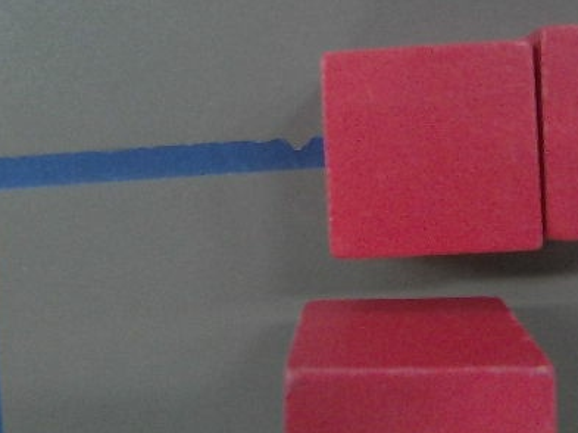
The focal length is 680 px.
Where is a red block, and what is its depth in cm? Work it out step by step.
Location: (434, 382)
Edge pixels: (286, 383), (553, 383)
Size in pixels = 553 − 286 = 267 px
Physical size ≈ 5.2 cm
Distance from the camera = focal length × physical size ÷ size in pixels = 680 × 5.2 ÷ 267 = 13.2 cm
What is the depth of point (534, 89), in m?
0.164
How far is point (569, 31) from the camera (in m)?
0.163
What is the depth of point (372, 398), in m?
0.133
